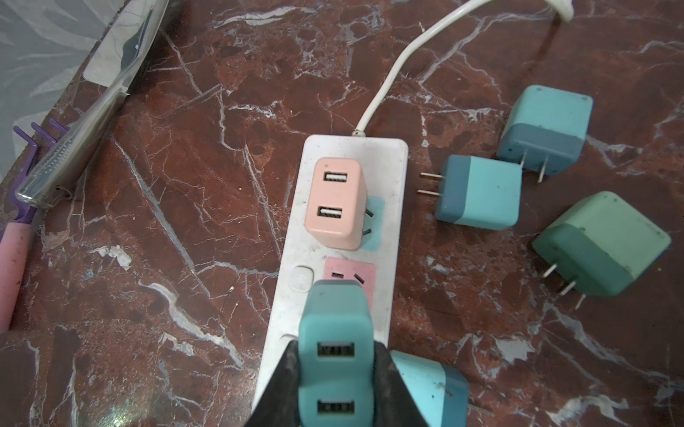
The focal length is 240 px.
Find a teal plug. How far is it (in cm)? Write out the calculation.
Pixel: (336, 325)
Opposite edges: (299, 353), (374, 353)
Apparent size = 374 − 299 = 75 px
Actual size ≈ 2.5 cm
Distance = focal length × actual size / apparent size = 240 × 2.5 / 75 = 8.0 cm
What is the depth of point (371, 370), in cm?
8.1
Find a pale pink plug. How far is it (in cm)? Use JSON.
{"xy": [336, 208], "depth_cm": 12.2}
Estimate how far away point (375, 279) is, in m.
0.15
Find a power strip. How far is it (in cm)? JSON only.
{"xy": [381, 154], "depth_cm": 17.3}
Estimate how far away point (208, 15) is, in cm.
29.0
